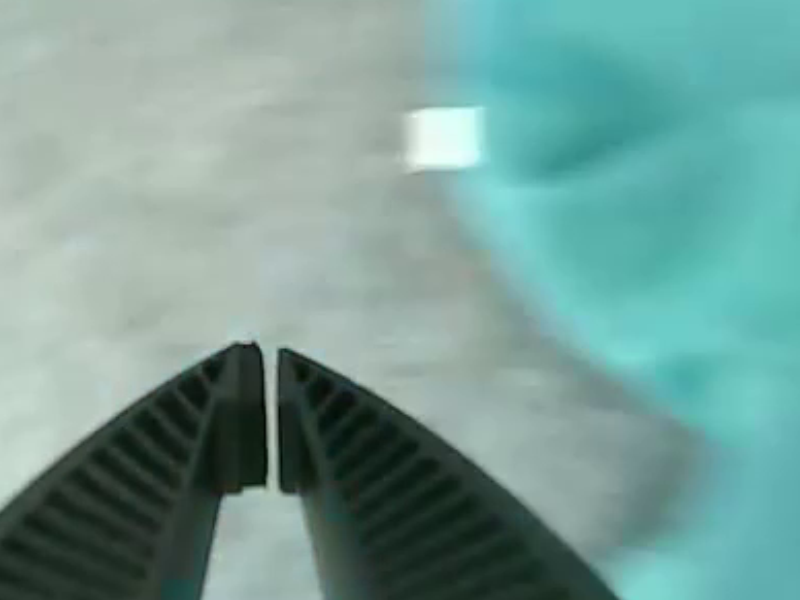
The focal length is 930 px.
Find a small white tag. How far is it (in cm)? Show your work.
Pixel: (444, 139)
Opposite edges: (403, 140), (481, 140)
Span in pixels = 481 - 403 = 78 px
Physical span: about 1.9 cm
Distance = focal length * physical span / span in pixels = 930 * 1.9 / 78 = 22.7 cm
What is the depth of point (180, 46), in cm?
25.3
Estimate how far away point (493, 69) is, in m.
0.205
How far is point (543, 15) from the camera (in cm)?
20.0
